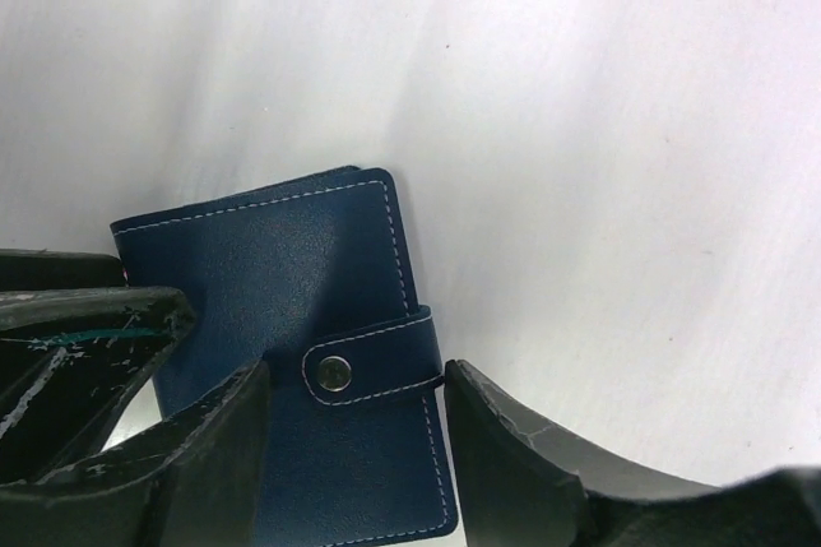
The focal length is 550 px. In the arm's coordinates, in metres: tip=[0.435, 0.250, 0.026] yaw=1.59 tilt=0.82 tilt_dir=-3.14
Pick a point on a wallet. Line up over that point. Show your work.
Wallet: pixel (283, 255)
Spot straight below the gripper: (355, 367)
Offset right in the image: about -0.019 m
Offset up in the image: about 0.031 m
Image right, in the arm's axes = (cos(yaw), sin(yaw)) = (cos(1.59), sin(1.59)) = (-0.019, 1.000)
Image up, in the arm's axes = (-sin(yaw), cos(yaw)) = (-1.000, -0.019)
Move = offset right * image right + offset up * image up = -0.019 * (-0.019, 1.000) + 0.031 * (-1.000, -0.019) = (-0.031, -0.020) m
Target = tip + move = (0.435, 0.250) + (-0.031, -0.020) = (0.404, 0.230) m
Length of the move = sqrt((-0.031)^2 + (-0.020)^2) = 0.037 m
Lined up before the move (within 0.02 m)? 0.037 >= 0.02, so no
